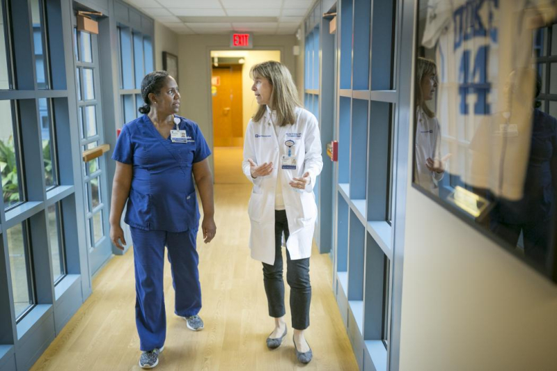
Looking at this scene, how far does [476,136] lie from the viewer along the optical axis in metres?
1.17

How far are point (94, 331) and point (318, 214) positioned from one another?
2330 mm

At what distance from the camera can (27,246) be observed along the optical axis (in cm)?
319

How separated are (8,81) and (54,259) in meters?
1.34

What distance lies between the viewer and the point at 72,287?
140 inches

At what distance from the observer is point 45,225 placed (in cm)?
316

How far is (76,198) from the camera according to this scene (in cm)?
363

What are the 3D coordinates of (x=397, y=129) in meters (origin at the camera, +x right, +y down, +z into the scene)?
(0.45, -0.21, 2.00)

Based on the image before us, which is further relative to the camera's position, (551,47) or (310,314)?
(310,314)

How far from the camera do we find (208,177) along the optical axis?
10.00ft

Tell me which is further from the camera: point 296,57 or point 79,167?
point 296,57

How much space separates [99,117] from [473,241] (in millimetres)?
4032

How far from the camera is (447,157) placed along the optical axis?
1386 mm

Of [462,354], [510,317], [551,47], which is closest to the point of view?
[551,47]

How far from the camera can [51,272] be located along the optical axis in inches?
127

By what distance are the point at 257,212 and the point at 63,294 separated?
1.52 metres

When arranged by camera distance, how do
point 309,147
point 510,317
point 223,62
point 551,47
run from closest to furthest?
point 551,47
point 510,317
point 309,147
point 223,62

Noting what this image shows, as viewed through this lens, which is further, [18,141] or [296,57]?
[296,57]

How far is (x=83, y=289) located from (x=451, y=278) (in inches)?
120

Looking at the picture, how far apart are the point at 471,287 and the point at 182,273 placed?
7.14 ft

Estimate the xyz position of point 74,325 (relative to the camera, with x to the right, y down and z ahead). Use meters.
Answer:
(-1.32, 0.90, 3.42)

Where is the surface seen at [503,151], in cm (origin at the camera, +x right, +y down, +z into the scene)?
(44, -7, 104)

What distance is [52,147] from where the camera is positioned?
359cm
